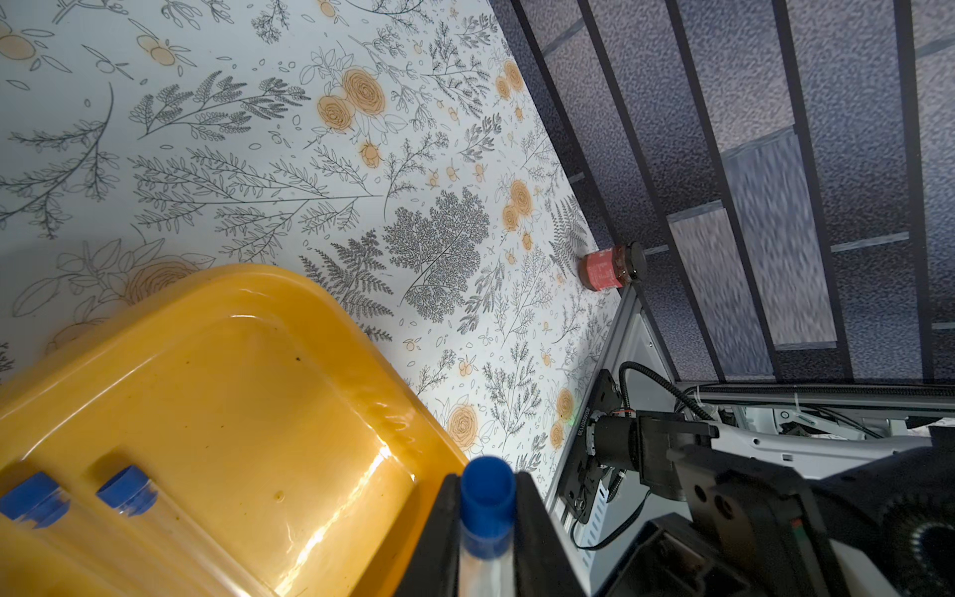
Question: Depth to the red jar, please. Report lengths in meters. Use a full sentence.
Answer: From the viewpoint of this photo, the red jar is 0.476 m away.

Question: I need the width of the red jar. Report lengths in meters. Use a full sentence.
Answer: The red jar has a width of 0.055 m.

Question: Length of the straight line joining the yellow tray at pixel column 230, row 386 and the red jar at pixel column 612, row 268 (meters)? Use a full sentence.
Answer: The direct distance between the yellow tray at pixel column 230, row 386 and the red jar at pixel column 612, row 268 works out to 0.442 m.

